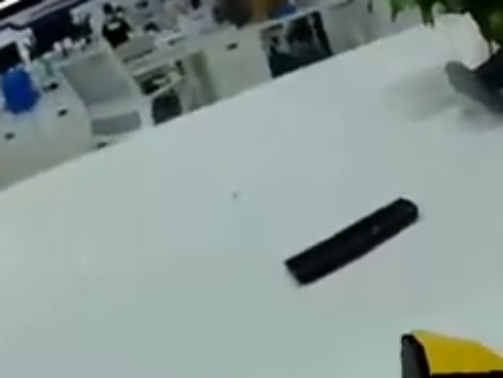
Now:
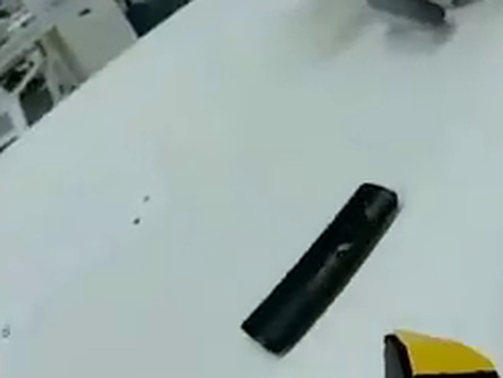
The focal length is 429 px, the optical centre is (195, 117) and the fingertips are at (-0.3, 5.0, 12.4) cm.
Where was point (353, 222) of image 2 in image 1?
[385, 217]
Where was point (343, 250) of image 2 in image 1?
[372, 233]
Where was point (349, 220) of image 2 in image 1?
[383, 215]
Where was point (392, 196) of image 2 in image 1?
[415, 210]
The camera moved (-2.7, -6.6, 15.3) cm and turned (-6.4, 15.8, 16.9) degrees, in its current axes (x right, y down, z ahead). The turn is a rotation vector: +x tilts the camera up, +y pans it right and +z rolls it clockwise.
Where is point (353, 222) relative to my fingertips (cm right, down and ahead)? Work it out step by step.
In image 1: (385, 217)
Lens distortion: significant, but it mostly cancels in the depth
With the camera's turn undone = (385, 217) rotated by (6.4, -15.8, -16.9) degrees = (268, 125)
Parallax in y = 125 - 222 = -97 px
Pixels from centre = 125 - 117 = 8 px
Depth = (focal length * move down - pixels from centre * move ahead) / parallax = (429 * (-6.6) - 8 * 15.3) / (-97) = (-2831.4 - 122.4) / (-97) = -2953.8 / (-97) = 30.5 cm
Right of the camera: about 12.0 cm
Down from the camera: about 7.9 cm
Offset = (right, down, depth) - fingertips = (12.0, 7.9, 30.5) - (-0.3, 5.0, 12.4) = (12.3, 2.9, 18.1) cm
Between the fingers? no
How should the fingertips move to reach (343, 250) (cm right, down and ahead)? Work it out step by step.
In image 1: (372, 233)
Lens distortion: significant, but it mostly cancels in the depth
With the camera's turn undone = (372, 233) rotated by (6.4, -15.8, -16.9) degrees = (261, 142)
Parallax in y = 142 - 250 = -108 px
Pixels from centre = 142 - 117 = 25 px
Depth = (focal length * move down - pixels from centre * move ahead) / parallax = (429 * (-6.6) - 25 * 15.3) / (-108) = (-2831.4 - 382.5) / (-108) = -3213.9 / (-108) = 29.8 cm
Right of the camera: about 11.1 cm
Down from the camera: about 9.9 cm
Offset = (right, down, depth) - fingertips = (11.1, 9.9, 29.8) - (-0.3, 5.0, 12.4) = (11.4, 4.9, 17.4) cm
Between the fingers? no
